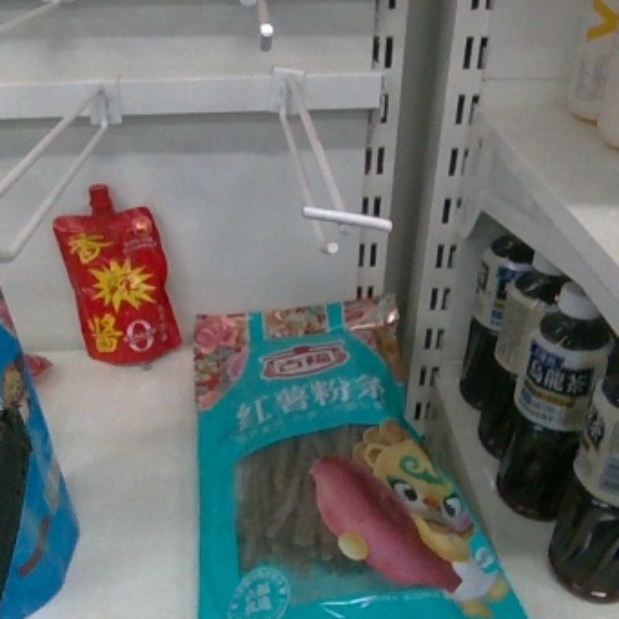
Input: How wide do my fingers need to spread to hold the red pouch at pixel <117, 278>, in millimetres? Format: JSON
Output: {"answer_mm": 94}
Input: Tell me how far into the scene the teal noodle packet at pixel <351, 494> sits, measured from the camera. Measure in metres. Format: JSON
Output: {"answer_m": 0.509}
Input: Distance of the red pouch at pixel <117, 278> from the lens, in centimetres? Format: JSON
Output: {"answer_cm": 69.3}
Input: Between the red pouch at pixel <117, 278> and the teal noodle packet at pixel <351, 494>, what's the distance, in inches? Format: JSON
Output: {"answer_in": 12.2}
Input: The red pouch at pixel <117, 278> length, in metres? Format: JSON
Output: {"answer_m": 0.179}
